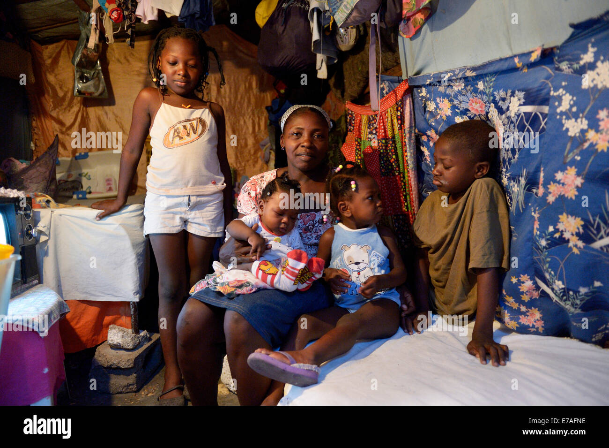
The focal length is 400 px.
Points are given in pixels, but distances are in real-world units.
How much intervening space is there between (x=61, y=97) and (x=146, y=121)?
2.77m

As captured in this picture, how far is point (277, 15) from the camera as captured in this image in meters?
3.29

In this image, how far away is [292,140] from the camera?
2.13 m

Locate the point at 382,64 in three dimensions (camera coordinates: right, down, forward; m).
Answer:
(0.55, -1.13, 2.81)

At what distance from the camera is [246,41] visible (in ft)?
14.0

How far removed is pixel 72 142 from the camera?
443 cm

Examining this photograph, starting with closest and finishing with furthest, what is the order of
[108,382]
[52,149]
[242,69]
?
[108,382], [52,149], [242,69]

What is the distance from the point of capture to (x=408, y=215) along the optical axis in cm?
224

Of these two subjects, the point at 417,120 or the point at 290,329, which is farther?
the point at 417,120

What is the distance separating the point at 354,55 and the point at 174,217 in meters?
2.04

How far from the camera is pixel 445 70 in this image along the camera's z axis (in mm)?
2018

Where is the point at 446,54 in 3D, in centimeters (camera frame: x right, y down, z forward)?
(72, -86, 202)

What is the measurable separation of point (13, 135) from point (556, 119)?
4814mm

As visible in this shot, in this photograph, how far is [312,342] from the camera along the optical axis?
64.9 inches

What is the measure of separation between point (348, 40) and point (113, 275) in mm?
2386

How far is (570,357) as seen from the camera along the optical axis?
4.74 feet

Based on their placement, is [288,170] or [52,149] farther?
[52,149]

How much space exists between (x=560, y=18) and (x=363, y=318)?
139cm

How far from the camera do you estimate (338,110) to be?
150 inches

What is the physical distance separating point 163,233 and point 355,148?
131 cm

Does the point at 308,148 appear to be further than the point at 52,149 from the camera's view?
No

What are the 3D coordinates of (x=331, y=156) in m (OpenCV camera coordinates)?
(0.24, -0.61, 3.58)

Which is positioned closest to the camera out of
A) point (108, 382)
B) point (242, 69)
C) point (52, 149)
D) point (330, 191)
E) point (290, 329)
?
point (290, 329)
